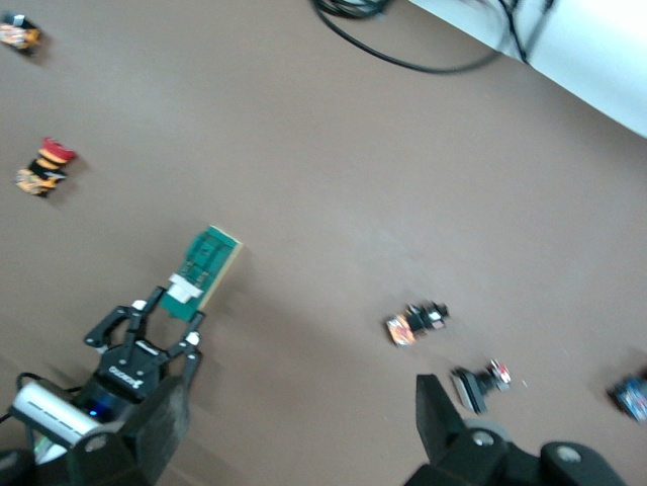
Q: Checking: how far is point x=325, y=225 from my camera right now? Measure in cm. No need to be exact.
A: about 52 cm
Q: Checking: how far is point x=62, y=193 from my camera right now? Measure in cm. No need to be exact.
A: about 54 cm
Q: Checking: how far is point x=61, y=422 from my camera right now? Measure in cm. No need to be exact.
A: about 38 cm
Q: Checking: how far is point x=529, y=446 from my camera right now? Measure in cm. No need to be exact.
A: about 49 cm
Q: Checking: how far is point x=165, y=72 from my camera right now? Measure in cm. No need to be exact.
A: about 54 cm
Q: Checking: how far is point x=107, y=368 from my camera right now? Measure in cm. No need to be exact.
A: about 47 cm
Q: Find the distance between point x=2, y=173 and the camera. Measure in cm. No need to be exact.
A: about 54 cm
